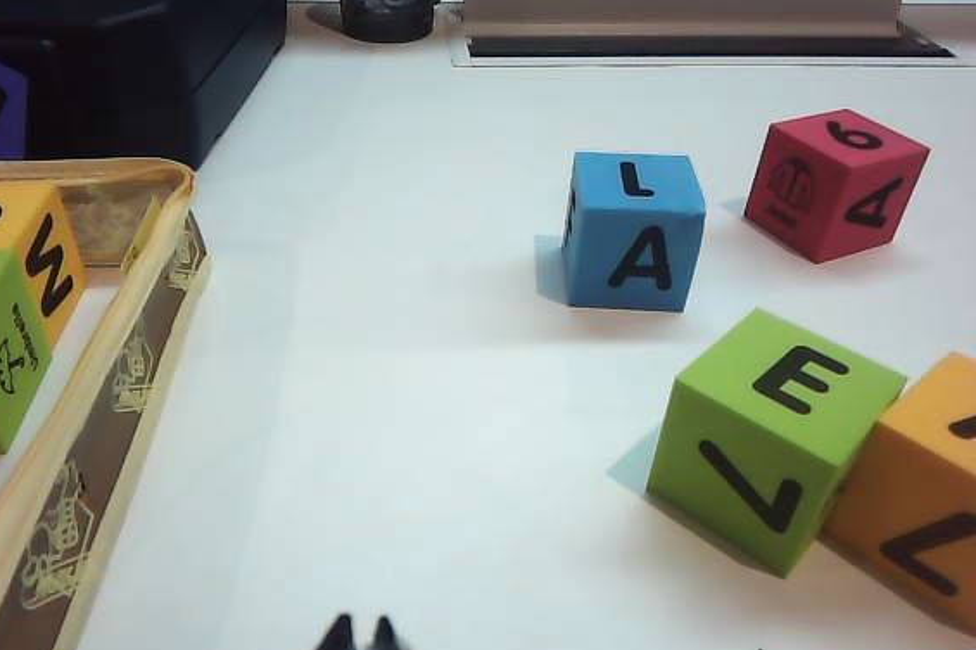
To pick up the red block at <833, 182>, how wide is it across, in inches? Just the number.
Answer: 2.8
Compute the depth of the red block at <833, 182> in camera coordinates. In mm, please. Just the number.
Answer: 354
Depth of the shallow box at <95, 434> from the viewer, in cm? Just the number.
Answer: 24.3
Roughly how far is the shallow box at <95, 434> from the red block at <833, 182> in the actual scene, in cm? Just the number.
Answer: 32.0
